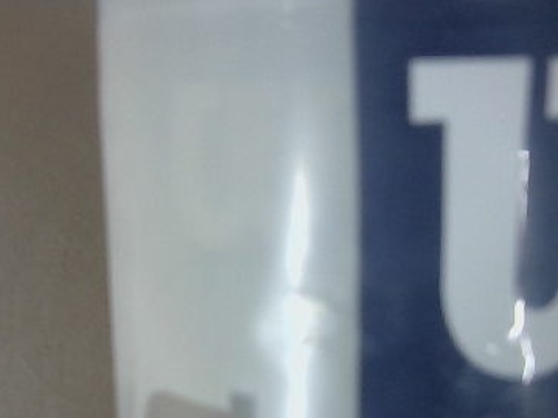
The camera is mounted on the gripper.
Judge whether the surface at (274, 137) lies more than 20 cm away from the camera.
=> no
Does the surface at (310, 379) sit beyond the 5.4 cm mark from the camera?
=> yes
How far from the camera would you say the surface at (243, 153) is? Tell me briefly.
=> About 11.3 cm.
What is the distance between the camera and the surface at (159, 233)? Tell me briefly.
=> Close to 12.0 cm.
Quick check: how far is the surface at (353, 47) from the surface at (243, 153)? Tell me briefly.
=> About 2.4 cm.
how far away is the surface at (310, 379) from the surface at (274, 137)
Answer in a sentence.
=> They're about 3.9 cm apart.
